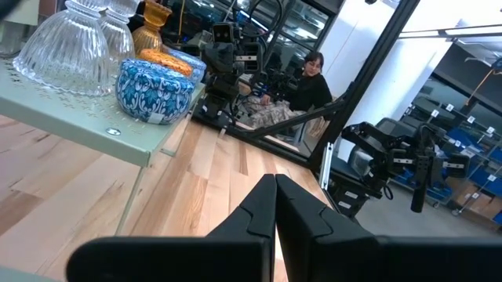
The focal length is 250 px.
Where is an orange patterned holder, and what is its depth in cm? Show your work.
Pixel: (171, 61)
Opposite edges: (141, 51), (191, 70)
Size in the image = sqrt((191 - 141)^2 + (70 - 51)^2) = 53 px
Actual size ≈ 6.6 cm
Depth = focal length * actual size / size in the image = 250 * 6.6 / 53 = 31.1 cm
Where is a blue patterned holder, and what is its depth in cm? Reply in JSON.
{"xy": [154, 90], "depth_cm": 19.4}
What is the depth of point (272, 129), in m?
0.781
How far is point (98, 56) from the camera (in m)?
0.194
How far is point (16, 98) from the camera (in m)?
0.150
